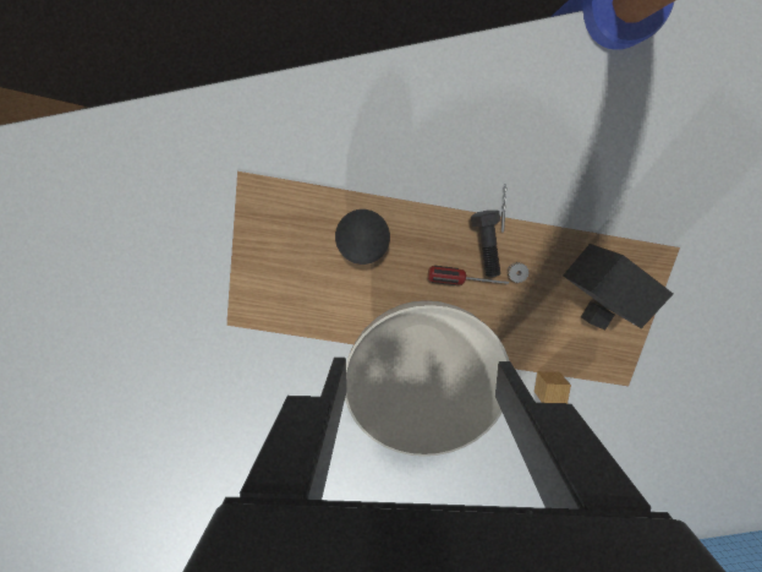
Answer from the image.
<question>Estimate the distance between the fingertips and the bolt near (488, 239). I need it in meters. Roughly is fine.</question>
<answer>Approx. 0.32 m.</answer>
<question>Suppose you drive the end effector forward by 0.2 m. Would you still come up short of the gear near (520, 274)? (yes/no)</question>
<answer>Yes.</answer>
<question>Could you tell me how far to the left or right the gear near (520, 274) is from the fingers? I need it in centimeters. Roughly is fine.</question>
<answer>15 cm right.</answer>
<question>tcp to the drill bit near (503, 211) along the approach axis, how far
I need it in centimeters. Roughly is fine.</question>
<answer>Approx. 32 cm.</answer>
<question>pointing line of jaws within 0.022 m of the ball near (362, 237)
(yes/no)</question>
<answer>No.</answer>
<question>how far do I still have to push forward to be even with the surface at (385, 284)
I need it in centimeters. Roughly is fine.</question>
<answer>Approx. 32 cm.</answer>
